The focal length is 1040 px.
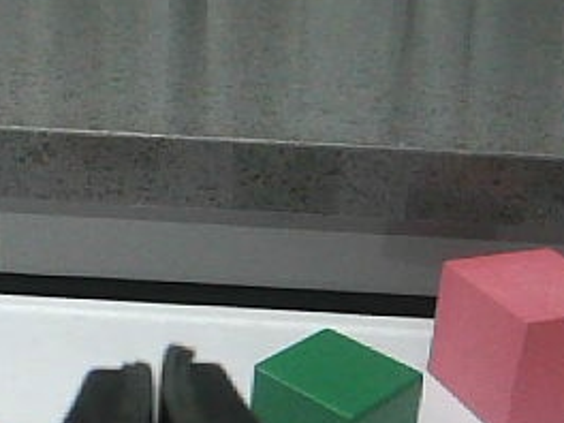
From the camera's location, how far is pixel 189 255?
0.564 meters

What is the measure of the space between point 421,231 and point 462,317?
7.8cm

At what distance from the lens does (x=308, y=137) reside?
1.765 ft

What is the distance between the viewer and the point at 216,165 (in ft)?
1.743

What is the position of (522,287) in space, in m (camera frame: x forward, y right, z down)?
(0.485, 0.106, 0.034)

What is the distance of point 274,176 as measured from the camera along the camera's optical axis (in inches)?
21.08

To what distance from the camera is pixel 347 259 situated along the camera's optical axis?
22.43 inches

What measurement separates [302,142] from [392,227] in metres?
0.070

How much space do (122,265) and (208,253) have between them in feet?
0.155

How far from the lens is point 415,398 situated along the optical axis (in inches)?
16.77

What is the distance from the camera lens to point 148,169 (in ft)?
1.738

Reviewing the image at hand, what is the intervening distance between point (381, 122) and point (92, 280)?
0.178m

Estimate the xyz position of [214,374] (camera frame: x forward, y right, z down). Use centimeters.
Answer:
(11.8, -0.8, 1.8)

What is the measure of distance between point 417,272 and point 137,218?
0.500 feet

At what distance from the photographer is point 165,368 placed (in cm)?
12.2

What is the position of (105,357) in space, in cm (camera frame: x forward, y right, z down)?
(50.8, -8.6, 7.2)

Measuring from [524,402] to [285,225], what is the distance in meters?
0.152

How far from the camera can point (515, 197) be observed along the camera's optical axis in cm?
54.8
